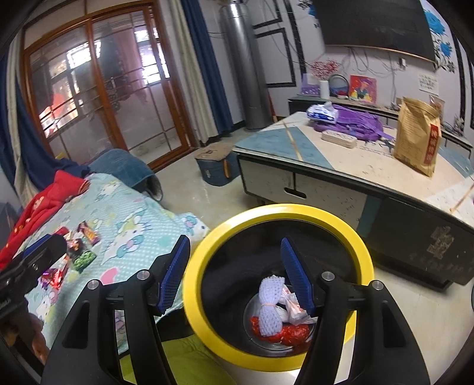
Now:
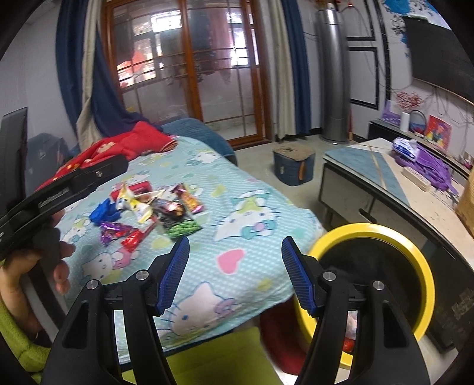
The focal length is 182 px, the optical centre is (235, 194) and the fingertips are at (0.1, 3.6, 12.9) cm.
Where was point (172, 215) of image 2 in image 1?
[74, 251]
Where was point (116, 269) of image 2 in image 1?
[52, 305]
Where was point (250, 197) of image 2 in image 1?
[131, 217]
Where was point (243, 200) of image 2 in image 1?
[125, 222]
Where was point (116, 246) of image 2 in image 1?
[50, 287]
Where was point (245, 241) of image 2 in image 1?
[119, 260]
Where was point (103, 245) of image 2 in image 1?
[43, 289]
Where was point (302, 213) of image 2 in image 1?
[175, 219]
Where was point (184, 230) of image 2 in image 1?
[83, 262]
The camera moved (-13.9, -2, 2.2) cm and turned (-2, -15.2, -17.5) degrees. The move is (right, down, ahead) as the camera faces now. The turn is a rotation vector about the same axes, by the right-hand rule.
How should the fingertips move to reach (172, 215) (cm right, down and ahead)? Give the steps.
Same point in image 1: (74, 251)
Lens distortion: too large to triangulate
Depth ≈ 25.9 cm
Right of the camera ≈ -9.4 cm
Down from the camera ≈ 3.1 cm
From the fingertips = (right, down, depth) - fingertips = (-9.4, 3.1, 25.9) - (0.1, 3.6, 12.9) = (-9.5, -0.5, 13.0) cm
Is that point where the fingertips would close? no
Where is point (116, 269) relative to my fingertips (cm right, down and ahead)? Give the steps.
Same point in image 1: (52, 305)
Lens distortion: too large to triangulate
Depth ≈ 20.6 cm
Right of the camera ≈ -17.2 cm
Down from the camera ≈ 10.8 cm
From the fingertips = (right, down, depth) - fingertips = (-17.2, 10.8, 20.6) - (0.1, 3.6, 12.9) = (-17.3, 7.2, 7.7) cm
Is that point where the fingertips would close? no
